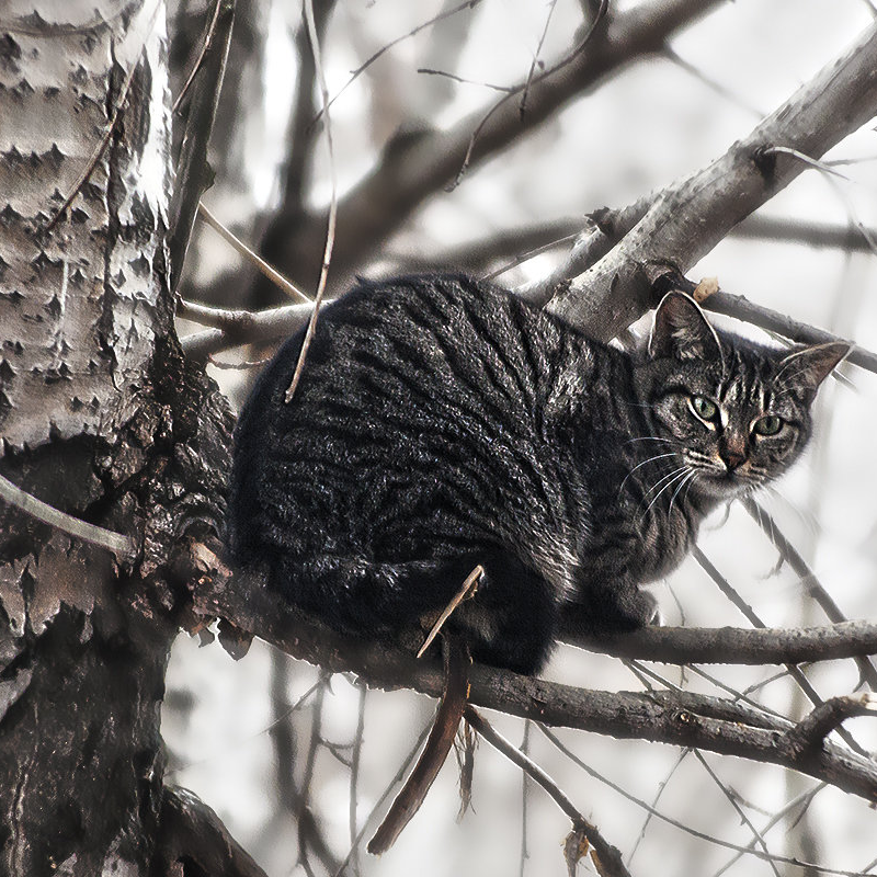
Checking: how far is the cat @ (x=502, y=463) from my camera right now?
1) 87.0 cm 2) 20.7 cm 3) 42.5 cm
1) 87.0 cm
